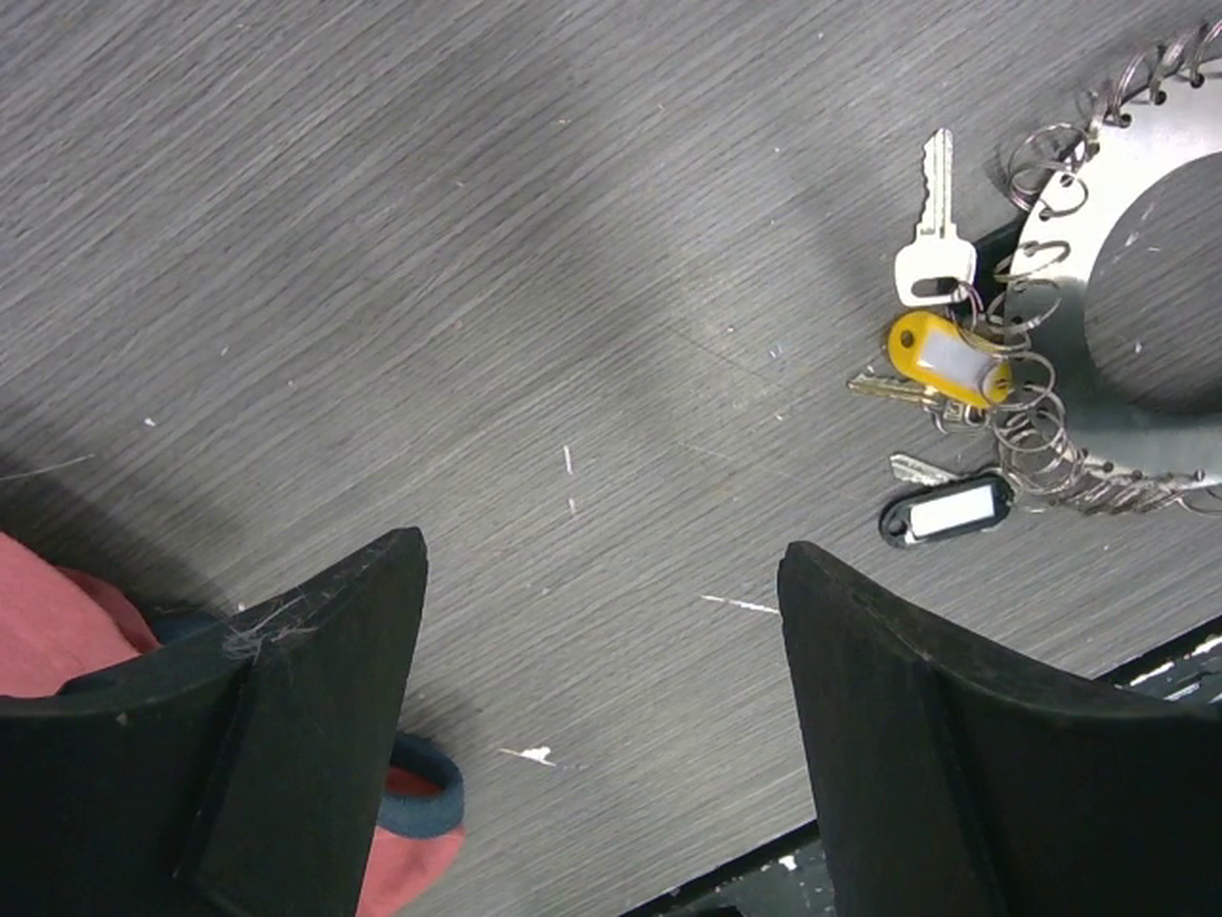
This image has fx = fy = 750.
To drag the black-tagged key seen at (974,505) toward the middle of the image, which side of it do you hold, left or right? left
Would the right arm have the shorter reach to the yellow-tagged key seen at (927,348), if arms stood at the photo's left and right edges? yes
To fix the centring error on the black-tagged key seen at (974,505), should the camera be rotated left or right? right
